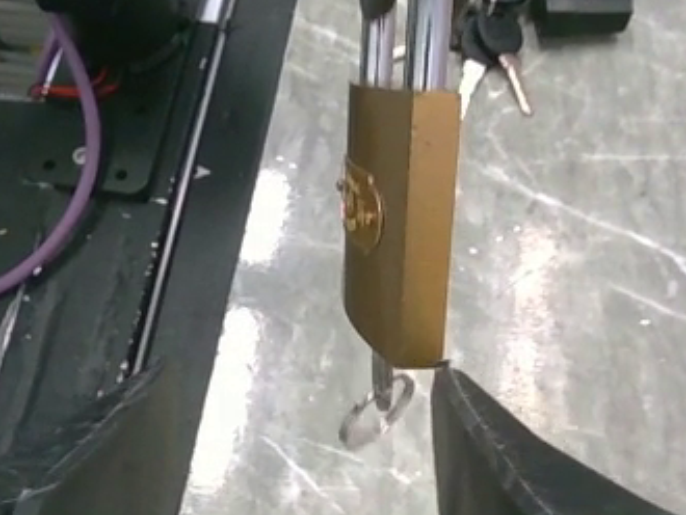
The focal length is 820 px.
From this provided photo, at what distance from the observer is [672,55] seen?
457 mm

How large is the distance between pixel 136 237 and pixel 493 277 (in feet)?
0.603

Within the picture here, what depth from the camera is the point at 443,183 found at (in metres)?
0.145

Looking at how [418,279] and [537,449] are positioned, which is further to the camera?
[418,279]

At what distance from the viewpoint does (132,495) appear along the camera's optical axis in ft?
0.359

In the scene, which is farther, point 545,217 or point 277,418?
point 545,217

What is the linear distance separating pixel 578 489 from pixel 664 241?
1.161 ft

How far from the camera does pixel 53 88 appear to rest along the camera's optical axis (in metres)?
0.447

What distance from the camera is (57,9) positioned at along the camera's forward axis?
1.286 feet

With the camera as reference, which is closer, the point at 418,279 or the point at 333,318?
the point at 418,279

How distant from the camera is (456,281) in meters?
0.410

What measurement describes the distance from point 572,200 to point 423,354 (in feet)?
0.975

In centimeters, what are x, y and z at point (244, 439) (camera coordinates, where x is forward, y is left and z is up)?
(38.2, 4.7, -8.6)

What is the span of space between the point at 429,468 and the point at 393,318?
9.52 inches

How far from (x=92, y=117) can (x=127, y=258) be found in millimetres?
80

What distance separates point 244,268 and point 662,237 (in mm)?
212

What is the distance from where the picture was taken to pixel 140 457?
0.378ft

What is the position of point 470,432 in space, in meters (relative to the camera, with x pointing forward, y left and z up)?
(0.109, -0.017, -0.023)

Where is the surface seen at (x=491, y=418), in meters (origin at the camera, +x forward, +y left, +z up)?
(0.115, -0.021, -0.023)

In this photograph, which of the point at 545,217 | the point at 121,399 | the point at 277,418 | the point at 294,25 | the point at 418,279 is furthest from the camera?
the point at 294,25

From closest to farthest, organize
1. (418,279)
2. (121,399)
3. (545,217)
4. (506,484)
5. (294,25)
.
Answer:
(506,484)
(121,399)
(418,279)
(545,217)
(294,25)

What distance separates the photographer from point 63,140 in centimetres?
43.8

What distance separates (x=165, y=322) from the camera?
411 millimetres
